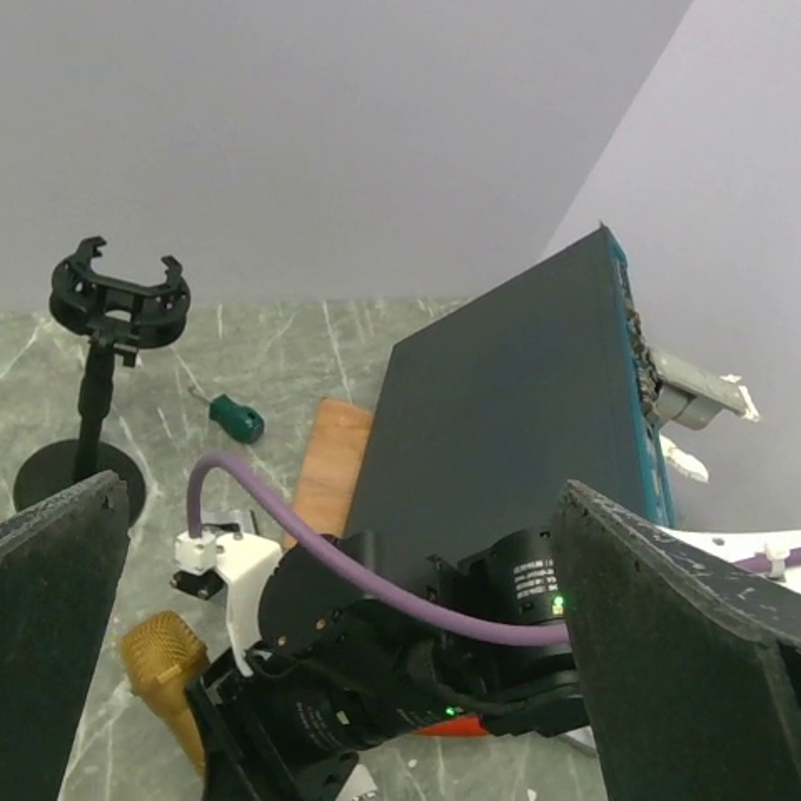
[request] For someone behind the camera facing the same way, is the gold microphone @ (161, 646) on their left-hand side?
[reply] Yes
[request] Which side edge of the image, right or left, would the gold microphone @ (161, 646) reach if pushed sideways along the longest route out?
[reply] Right
